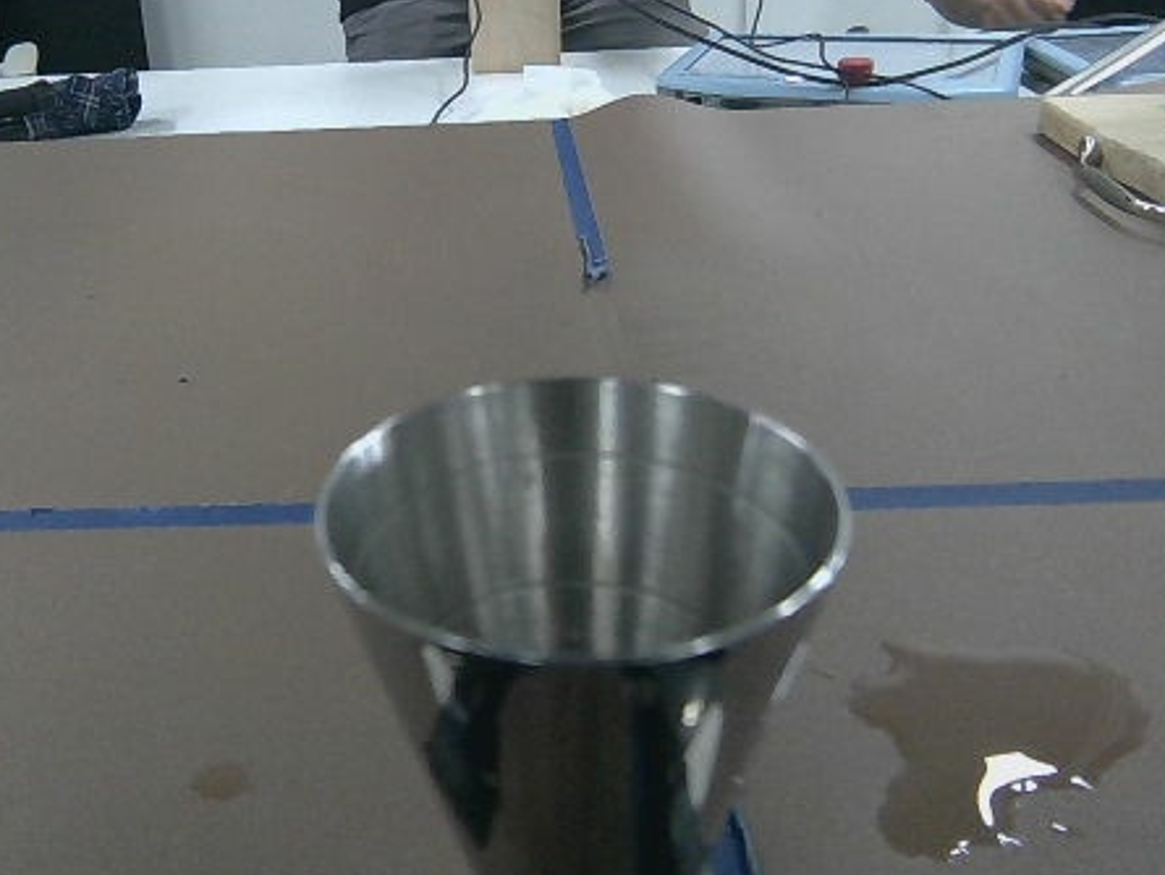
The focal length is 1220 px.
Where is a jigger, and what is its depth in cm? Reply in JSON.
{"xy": [582, 567], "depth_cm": 13.1}
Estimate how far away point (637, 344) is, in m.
0.413
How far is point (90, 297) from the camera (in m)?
0.482
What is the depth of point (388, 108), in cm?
117.5
